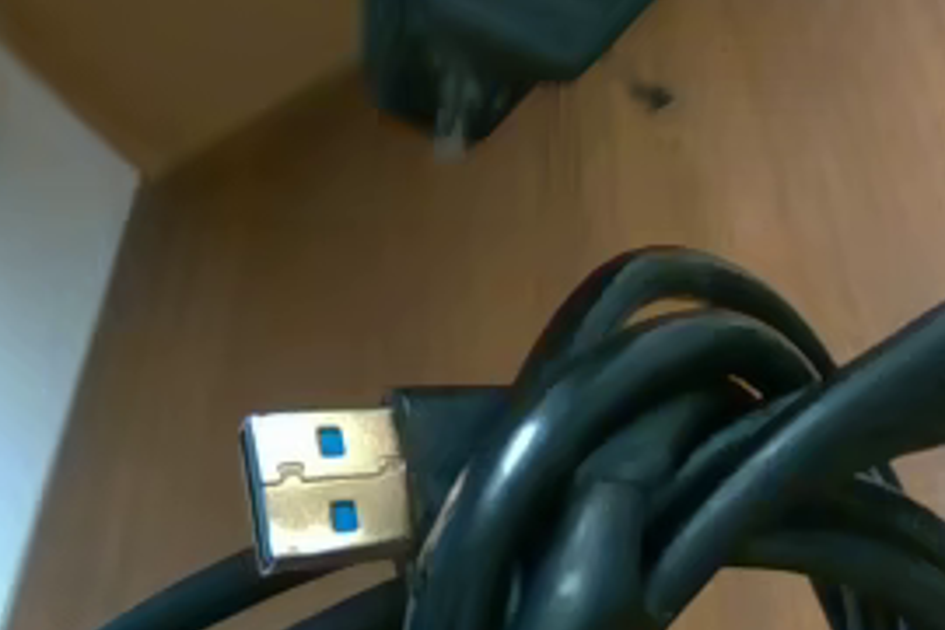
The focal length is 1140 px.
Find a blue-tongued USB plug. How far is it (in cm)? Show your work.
Pixel: (323, 484)
Opposite edges: (252, 497), (405, 474)
Size in pixels = √((405 - 252)² + (497 - 474)²) = 155 px
True size ≈ 1.3 cm
Depth = focal length · true size / size in pixels = 1140 · 1.3 / 155 = 9.6 cm
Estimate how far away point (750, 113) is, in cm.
60.8
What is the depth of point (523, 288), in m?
0.63
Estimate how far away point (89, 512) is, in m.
0.74
